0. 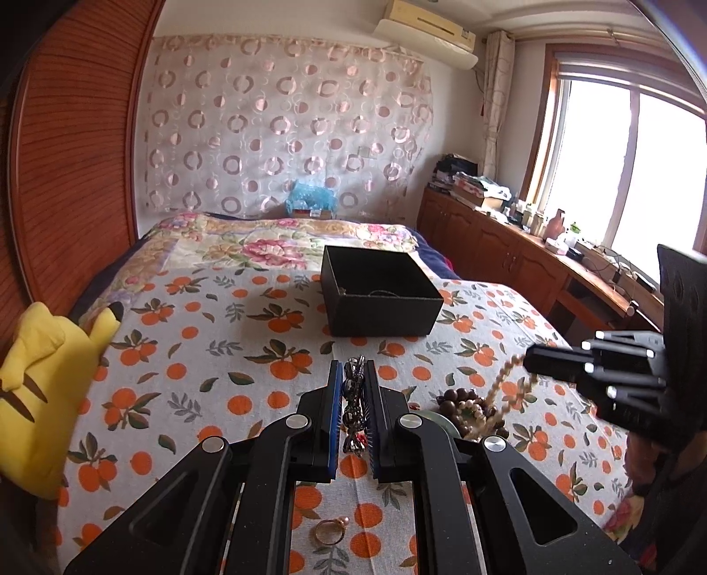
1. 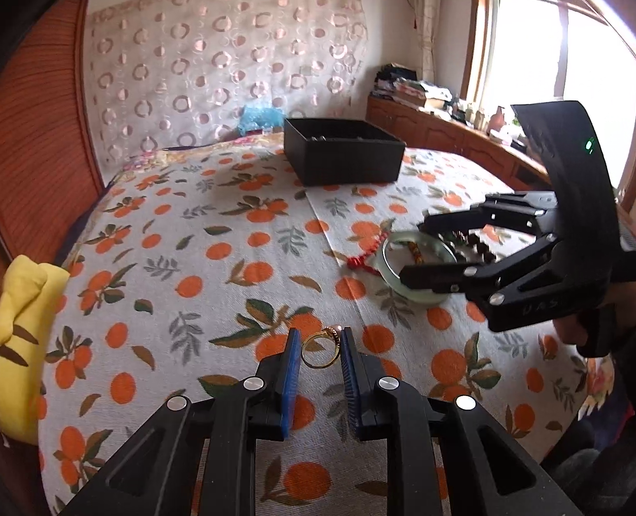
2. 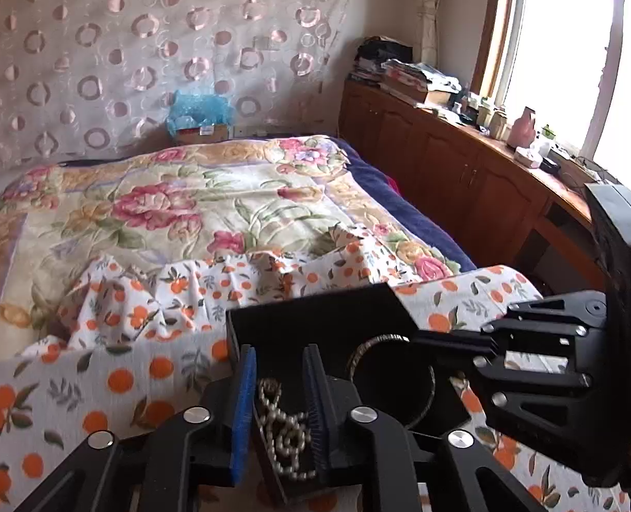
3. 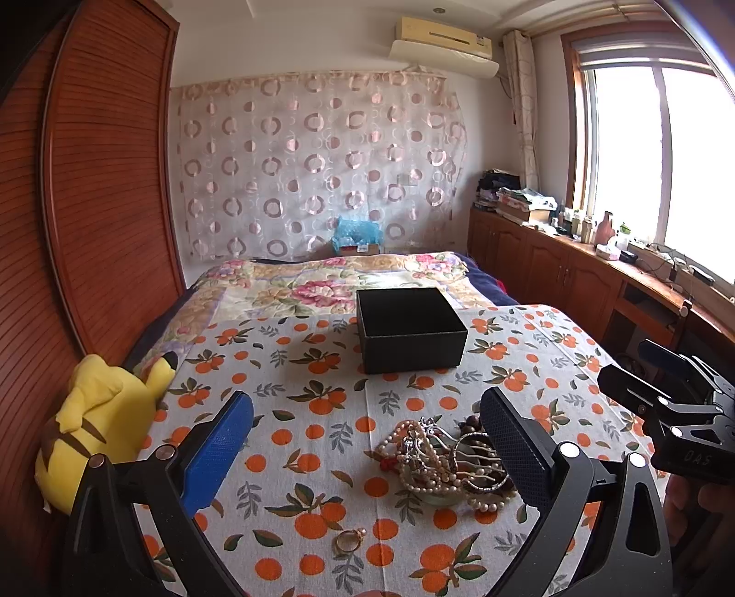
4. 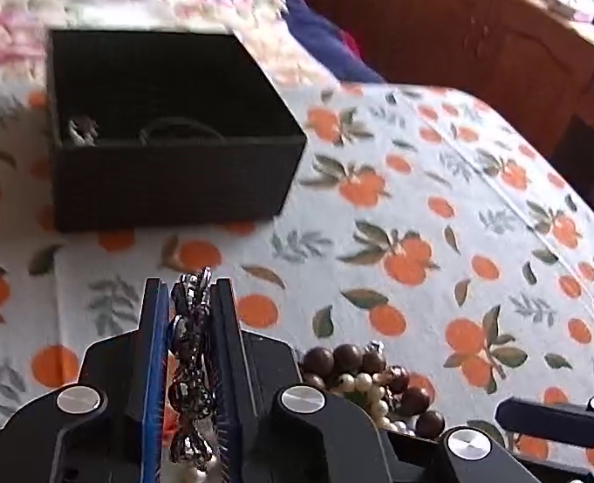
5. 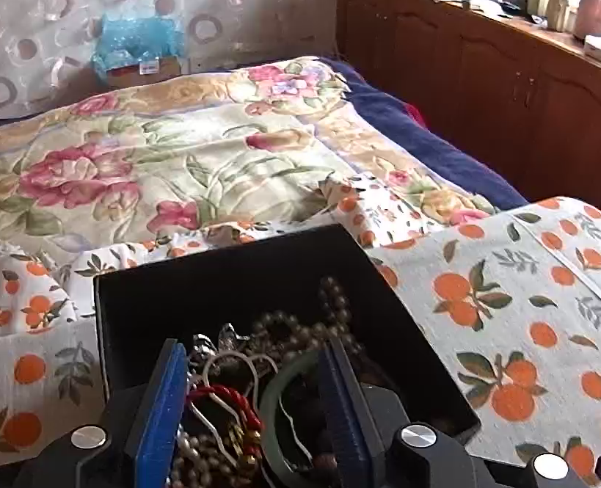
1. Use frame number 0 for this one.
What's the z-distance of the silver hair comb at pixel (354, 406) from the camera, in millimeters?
108 mm
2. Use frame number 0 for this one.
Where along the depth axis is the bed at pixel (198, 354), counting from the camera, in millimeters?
241 mm
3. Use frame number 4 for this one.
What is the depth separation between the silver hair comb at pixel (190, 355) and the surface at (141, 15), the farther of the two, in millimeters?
1015 mm
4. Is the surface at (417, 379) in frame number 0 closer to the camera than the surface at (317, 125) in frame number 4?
yes
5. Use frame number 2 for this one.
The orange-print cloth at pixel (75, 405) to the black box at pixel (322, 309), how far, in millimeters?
206 mm
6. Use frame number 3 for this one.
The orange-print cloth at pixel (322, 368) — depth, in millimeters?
355 mm
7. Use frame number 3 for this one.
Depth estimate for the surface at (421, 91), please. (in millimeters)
1661 mm
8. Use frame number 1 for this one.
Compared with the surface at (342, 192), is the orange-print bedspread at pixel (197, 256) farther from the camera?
no
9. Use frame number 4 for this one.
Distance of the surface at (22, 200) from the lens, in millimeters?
260 mm
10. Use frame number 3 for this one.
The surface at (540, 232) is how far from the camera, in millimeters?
1457 mm
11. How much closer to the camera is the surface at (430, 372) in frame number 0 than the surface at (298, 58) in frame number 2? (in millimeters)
1407 mm
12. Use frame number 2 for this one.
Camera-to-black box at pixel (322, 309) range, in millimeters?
232 mm
